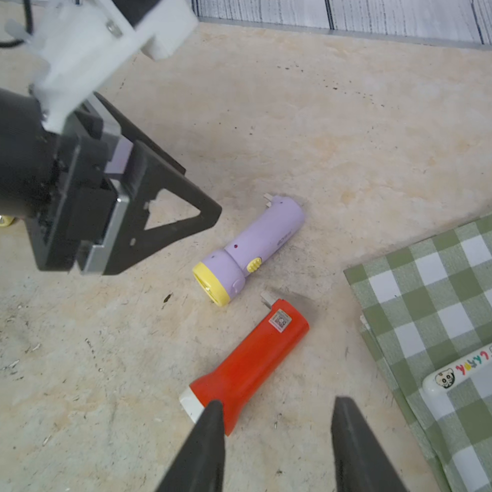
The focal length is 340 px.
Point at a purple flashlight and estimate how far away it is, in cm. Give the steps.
Location: (223, 270)
Endpoints: (205, 291), (295, 201)
Apparent size = √((295 − 205)² + (291 − 201)²) = 127 px
Physical size ≈ 11.7 cm
Distance from the camera = focal length × physical size / apparent size = 340 × 11.7 / 127 = 31.3 cm
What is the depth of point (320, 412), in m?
0.278
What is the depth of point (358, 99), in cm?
43.8
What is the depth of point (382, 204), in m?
0.363
